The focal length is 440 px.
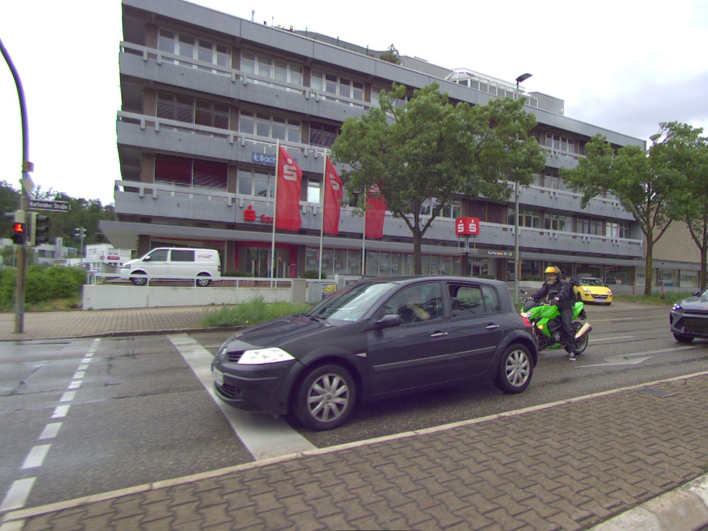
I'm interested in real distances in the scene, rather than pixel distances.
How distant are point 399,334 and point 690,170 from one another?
92.9ft

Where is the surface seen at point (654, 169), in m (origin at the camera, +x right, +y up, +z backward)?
(18.28, 5.60, -25.56)

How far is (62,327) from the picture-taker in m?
11.9

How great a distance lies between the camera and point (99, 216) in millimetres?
24703

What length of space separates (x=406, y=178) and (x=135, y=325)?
1029cm

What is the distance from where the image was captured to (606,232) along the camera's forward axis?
149 ft

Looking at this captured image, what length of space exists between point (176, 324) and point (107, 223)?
1547 cm

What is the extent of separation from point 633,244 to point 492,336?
5205 cm

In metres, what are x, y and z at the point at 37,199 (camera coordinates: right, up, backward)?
(-8.40, 1.68, -12.09)

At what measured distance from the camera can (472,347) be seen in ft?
16.5

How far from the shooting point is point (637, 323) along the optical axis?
1306cm

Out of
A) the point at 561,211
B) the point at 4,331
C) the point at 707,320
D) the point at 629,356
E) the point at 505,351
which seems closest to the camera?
the point at 505,351

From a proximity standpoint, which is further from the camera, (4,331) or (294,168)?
(294,168)

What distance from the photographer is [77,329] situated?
1169cm

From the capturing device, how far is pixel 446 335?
4.83m

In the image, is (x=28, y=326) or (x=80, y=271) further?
(x=80, y=271)

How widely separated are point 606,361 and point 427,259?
30.3 metres

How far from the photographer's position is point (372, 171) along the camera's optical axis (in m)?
16.3

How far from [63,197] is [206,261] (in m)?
11.2

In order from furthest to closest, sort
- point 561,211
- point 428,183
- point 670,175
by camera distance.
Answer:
point 561,211 > point 670,175 > point 428,183

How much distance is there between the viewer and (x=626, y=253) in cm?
4936

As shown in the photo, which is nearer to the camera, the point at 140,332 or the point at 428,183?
the point at 140,332

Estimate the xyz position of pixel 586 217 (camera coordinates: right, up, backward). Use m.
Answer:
(25.32, 5.03, -46.05)
